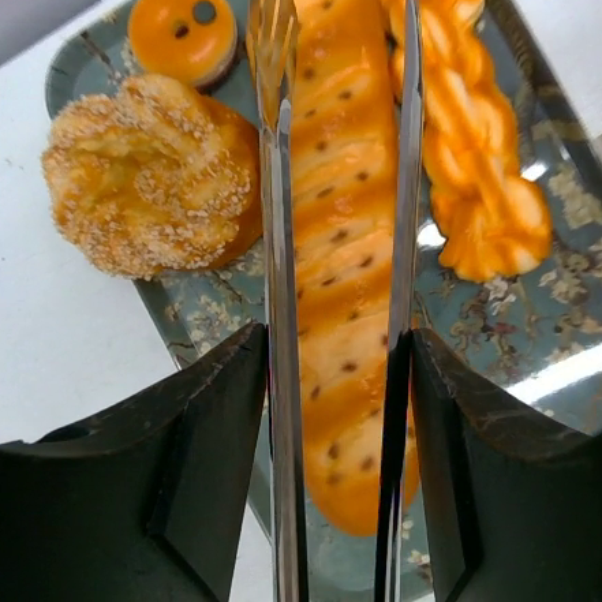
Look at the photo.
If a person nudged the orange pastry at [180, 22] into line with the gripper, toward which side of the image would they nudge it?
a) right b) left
a)

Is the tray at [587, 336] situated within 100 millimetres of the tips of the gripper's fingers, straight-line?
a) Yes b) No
b)

